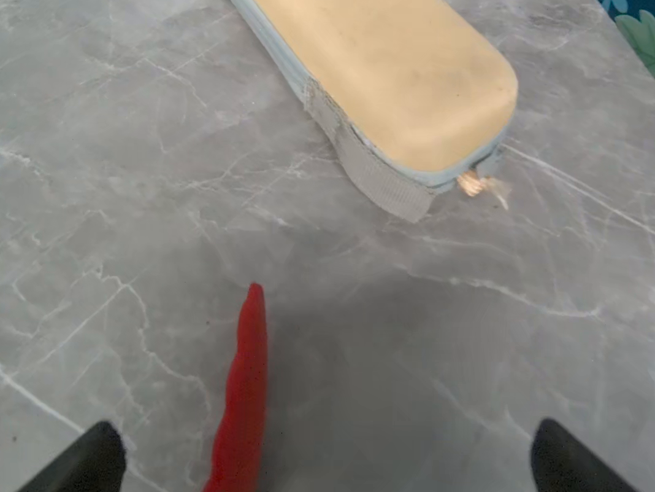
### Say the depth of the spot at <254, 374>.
~152 mm

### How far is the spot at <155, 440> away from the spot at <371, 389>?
~78 mm

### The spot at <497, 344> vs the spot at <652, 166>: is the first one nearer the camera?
Yes

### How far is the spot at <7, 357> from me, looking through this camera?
~155 mm

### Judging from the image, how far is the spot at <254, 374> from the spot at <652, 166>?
~200 mm

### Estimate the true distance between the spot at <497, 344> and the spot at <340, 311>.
~62 mm

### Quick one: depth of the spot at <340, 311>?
~167 mm

